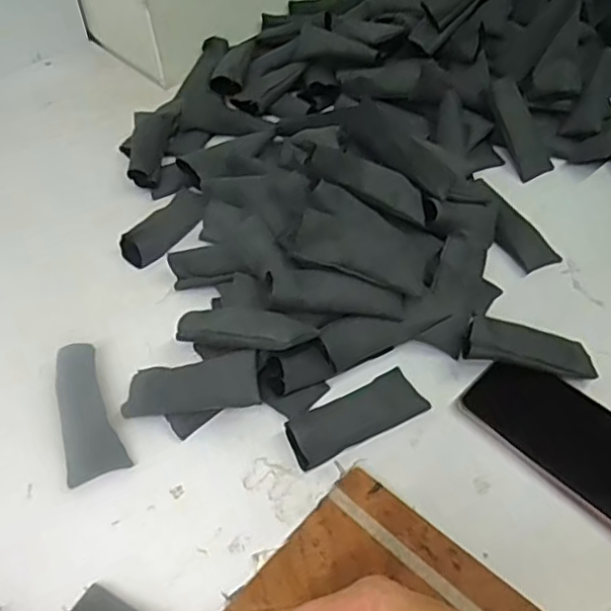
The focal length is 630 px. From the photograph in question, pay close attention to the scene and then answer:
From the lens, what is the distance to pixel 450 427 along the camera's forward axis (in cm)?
46.0

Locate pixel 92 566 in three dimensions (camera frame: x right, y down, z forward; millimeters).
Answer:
(-137, 168, 402)

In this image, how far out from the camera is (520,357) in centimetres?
46.8

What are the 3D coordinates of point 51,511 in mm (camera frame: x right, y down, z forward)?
(-173, 140, 425)

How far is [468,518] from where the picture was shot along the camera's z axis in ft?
1.40

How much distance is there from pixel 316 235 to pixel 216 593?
24.7 centimetres

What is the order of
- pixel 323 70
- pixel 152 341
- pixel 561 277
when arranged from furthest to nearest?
pixel 323 70 → pixel 561 277 → pixel 152 341

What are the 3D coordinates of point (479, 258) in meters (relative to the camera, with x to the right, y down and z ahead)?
(0.147, -0.040, 0.528)

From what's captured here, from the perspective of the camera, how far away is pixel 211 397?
1.494 feet

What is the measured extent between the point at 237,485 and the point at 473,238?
0.28m

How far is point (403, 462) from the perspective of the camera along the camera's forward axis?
45.1 centimetres

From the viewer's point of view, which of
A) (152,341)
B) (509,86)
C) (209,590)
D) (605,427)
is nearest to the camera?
(209,590)

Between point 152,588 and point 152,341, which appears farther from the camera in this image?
point 152,341

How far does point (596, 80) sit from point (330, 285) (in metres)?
0.41

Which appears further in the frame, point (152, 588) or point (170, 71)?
point (170, 71)

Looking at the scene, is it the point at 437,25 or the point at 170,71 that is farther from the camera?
the point at 170,71

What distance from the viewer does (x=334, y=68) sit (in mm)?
704

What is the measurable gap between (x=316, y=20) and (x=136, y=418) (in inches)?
20.03

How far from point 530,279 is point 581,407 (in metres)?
0.14

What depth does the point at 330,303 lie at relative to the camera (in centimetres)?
46.2

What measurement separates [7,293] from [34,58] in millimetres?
403

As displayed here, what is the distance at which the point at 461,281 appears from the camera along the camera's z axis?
516 millimetres

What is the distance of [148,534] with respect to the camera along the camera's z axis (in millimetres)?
415
